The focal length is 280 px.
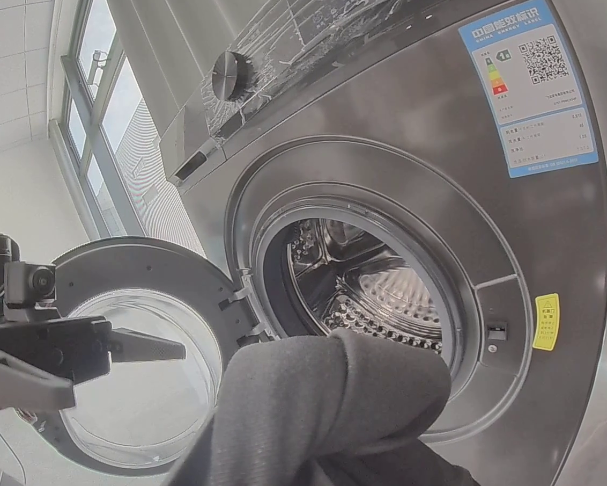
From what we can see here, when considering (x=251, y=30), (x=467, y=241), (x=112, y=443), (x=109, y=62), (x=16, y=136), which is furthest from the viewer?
(x=16, y=136)

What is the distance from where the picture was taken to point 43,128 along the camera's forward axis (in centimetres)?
258.9

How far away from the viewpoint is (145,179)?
200.6 cm

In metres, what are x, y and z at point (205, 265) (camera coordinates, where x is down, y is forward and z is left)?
(0.038, 0.455, 0.166)

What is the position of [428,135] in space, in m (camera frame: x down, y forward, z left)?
(-0.084, 0.209, -0.100)

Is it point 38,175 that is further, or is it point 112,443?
point 38,175

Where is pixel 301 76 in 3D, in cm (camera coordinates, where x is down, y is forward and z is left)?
(-15.7, 24.6, -0.3)

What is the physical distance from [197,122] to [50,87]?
3522 mm

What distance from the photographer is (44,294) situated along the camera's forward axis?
0.452ft

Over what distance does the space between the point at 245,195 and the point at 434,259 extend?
10.14 inches

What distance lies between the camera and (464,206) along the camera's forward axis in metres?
0.217

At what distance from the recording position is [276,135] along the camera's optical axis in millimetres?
301

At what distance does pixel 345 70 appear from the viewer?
0.730 ft

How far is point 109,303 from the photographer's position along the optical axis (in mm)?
370

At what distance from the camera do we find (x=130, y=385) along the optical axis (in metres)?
0.372

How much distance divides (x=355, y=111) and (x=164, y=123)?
3.726 ft

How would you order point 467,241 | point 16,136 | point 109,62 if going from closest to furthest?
1. point 467,241
2. point 109,62
3. point 16,136

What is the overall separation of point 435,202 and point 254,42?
0.244m

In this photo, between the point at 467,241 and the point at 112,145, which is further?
the point at 112,145

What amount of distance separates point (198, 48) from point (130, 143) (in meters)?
1.571

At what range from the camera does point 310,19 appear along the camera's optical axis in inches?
8.38

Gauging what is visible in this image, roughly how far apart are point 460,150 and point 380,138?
6.7cm

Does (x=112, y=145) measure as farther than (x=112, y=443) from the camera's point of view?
Yes
